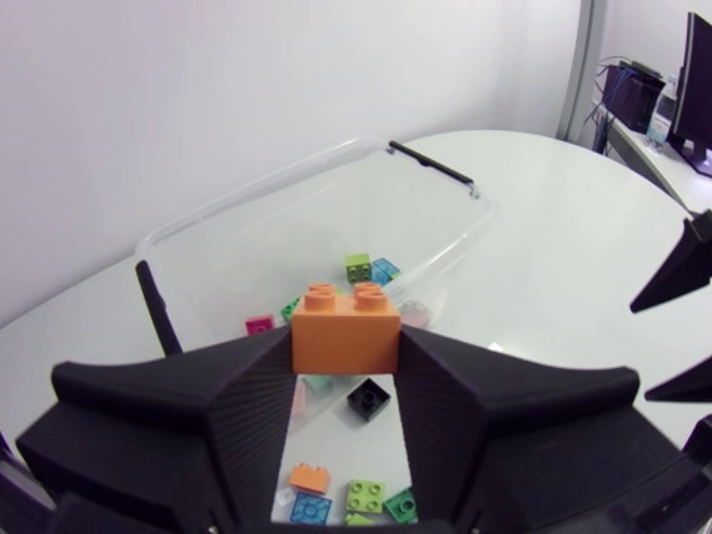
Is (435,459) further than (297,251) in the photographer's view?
No

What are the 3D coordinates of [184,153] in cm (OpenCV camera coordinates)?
(-27.6, -18.0, 47.0)

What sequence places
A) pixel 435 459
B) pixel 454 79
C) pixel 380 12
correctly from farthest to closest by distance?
pixel 454 79 → pixel 380 12 → pixel 435 459

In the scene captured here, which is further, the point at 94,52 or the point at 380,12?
the point at 380,12

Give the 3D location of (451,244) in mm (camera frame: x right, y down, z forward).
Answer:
(71, -16, 242)

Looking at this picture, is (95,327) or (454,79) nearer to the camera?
(95,327)

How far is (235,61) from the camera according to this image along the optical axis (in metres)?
0.421

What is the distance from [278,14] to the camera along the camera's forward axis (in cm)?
40.4

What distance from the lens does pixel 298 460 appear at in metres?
0.293

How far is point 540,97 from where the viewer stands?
981 millimetres

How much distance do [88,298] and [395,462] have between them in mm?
521

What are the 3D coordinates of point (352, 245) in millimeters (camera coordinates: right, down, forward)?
(-5, -28, 437)

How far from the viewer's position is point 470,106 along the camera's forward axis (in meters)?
0.802

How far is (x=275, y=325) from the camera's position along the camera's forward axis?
0.404 meters

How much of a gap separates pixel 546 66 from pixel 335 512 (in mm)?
1324

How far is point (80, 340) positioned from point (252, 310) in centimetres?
30.1

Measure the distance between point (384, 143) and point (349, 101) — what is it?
0.309m

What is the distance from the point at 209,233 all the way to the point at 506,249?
1.364 ft

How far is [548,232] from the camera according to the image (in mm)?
506

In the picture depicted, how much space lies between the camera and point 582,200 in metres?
0.568

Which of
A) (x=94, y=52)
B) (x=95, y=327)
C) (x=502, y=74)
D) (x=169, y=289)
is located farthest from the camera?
(x=502, y=74)

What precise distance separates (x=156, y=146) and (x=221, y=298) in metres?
0.286

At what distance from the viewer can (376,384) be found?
0.327 metres
